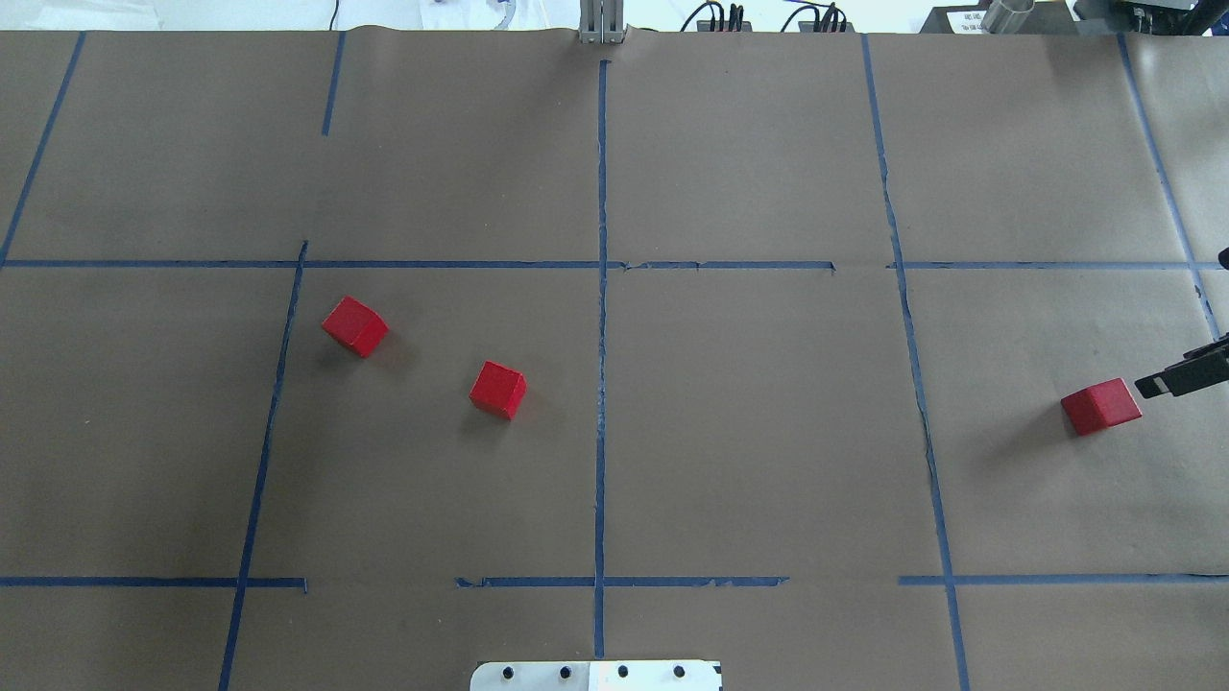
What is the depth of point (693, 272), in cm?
89.5
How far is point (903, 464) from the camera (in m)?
0.803
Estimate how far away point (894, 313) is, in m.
0.876
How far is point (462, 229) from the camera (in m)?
0.920
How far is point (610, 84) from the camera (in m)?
0.999
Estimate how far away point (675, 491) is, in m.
0.790
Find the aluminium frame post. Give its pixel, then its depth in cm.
(601, 22), 99.4 cm
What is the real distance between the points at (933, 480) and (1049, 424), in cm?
17.0
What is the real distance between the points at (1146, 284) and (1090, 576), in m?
0.404
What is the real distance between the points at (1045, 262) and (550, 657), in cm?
80.3
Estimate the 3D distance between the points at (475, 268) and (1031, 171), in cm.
79.1
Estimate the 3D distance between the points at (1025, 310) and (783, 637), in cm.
53.0
